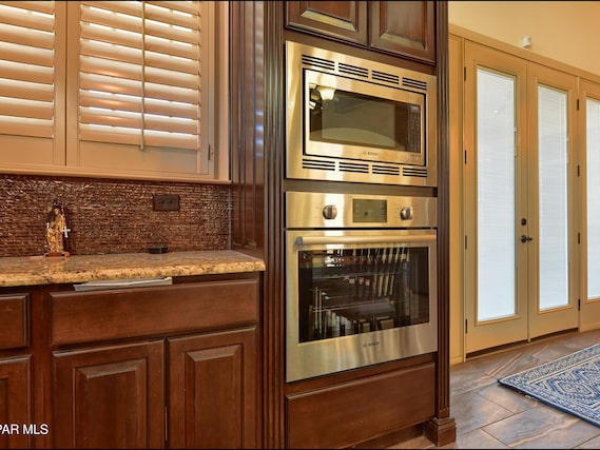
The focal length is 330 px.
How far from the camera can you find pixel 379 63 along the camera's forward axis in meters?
1.30

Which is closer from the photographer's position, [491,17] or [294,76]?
[294,76]

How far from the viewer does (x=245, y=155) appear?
4.45 ft

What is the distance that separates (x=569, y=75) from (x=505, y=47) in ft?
2.12

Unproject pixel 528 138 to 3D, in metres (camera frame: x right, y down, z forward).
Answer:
(1.70, -0.64, 2.38)

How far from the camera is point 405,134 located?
1368mm

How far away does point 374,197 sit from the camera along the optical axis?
4.21 feet

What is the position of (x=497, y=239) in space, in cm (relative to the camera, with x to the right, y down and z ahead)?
(142, 11, 232)

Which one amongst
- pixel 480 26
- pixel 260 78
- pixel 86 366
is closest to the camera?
pixel 86 366

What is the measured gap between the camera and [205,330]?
1079 millimetres

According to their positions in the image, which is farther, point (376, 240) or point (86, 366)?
point (376, 240)

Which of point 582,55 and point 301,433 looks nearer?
point 301,433

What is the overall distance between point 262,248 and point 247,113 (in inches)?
22.0

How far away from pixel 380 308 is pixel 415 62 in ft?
3.43

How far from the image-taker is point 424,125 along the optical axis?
1388mm

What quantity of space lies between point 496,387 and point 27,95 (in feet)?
8.69

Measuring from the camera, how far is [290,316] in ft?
3.83

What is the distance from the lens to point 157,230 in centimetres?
152

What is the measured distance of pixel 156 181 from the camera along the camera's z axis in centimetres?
151

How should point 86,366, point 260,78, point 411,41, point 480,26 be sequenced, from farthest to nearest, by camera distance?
point 480,26 > point 411,41 > point 260,78 > point 86,366

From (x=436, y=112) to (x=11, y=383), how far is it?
67.5 inches

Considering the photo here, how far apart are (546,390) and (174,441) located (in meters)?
1.86

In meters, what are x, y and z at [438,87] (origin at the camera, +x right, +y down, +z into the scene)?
(0.60, -0.60, 1.42)
